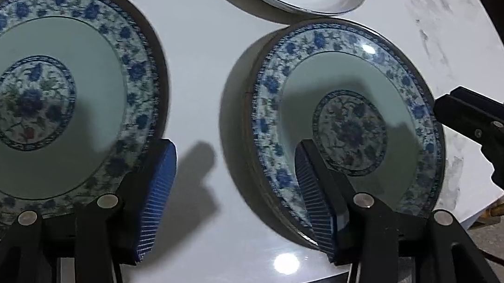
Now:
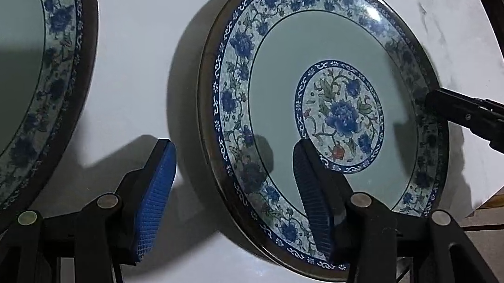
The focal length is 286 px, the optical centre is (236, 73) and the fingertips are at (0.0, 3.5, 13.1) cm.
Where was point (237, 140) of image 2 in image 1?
[271, 152]
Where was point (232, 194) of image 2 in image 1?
[269, 189]
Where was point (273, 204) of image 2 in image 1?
[298, 197]
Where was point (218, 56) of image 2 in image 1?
[254, 94]
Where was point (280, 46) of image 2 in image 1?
[300, 82]
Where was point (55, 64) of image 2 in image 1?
[137, 104]
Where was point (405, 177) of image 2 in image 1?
[406, 179]
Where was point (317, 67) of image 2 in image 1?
[329, 96]
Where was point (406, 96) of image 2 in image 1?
[405, 113]
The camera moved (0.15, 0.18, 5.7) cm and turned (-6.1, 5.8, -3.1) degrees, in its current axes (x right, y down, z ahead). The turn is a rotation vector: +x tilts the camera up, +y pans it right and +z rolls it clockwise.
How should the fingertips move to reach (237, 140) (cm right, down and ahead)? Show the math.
Same point in image 1: (271, 152)
Lens distortion: too large to triangulate
Estimated depth ≈ 13.0 cm
Right of the camera = (x − centre x) × depth / focal length = (237 − 236) × 13.0 / 286 = 0.0 cm
Down from the camera = (y − centre y) × depth / focal length = (140 − 73) × 13.0 / 286 = 3.0 cm
Offset = (right, down, depth) − fingertips = (0.0, 3.0, 13.0) − (0.0, 3.5, 13.1) = (0.0, -0.5, -0.1) cm
Would the fingertips close on that exact spot? yes
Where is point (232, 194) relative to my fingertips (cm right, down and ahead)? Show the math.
Same point in image 1: (269, 189)
Lens distortion: small
Without the rotation = (269, 189) rotated by (6.1, -5.8, 3.1) degrees = (234, 155)
Parallax in y = 155 − 194 = -39 px
Pixels from centre = 155 − 73 = 82 px
Depth = (focal length × move down − pixels from centre × move ahead) / parallax = (286 × 0.18 − 82 × 5.7) / (-39) = (51.48 − 467.4) / (-39) = -415.92 / (-39) = 10.7 cm
Right of the camera ≈ -0.2 cm
Down from the camera ≈ 4.9 cm
Offset = (right, down, depth) − fingertips = (-0.2, 4.9, 10.7) − (0.0, 3.5, 13.1) = (-0.2, 1.4, -2.4) cm
Would the fingertips close on that exact spot? maybe
